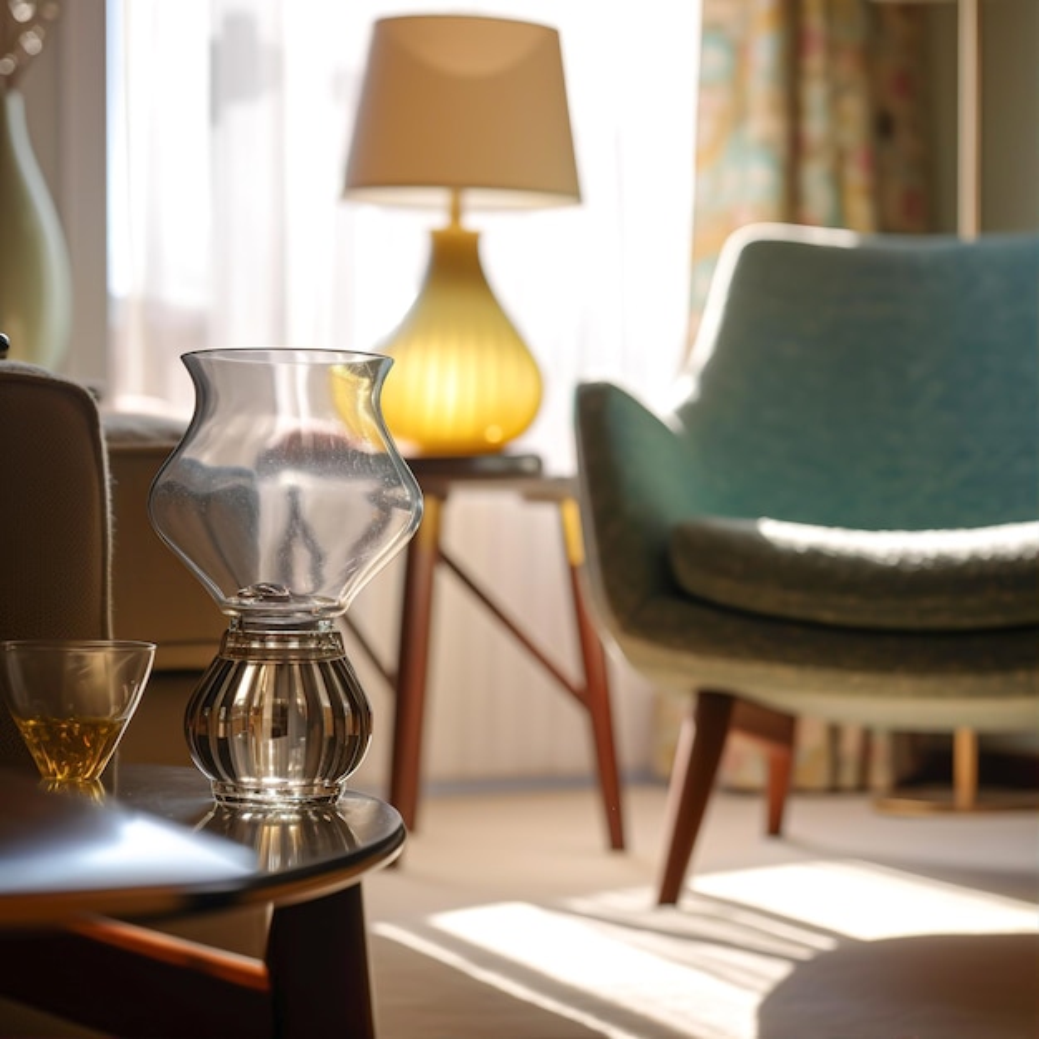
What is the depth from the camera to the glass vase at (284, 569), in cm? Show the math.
Edges: (284, 348), (284, 804)
Real size across the line of sight: about 22.9 cm
Size in pixels = 804 - 348 = 456 px
Focal length: about 2830 px
Depth = focal length * real size / size in pixels = 2830 * 22.9 / 456 = 142.1 cm
